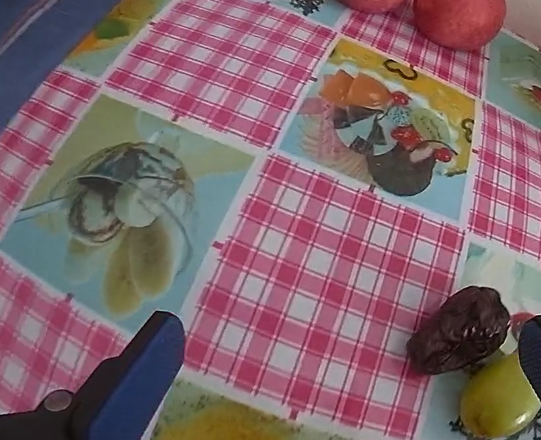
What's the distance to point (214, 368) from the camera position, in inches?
approx. 7.0 in
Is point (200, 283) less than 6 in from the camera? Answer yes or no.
no
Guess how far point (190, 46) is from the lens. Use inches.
approx. 10.0 in
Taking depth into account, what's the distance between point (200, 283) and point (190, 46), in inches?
approx. 6.3 in
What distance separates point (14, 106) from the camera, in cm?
approx. 22.8 cm
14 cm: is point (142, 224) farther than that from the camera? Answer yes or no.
yes
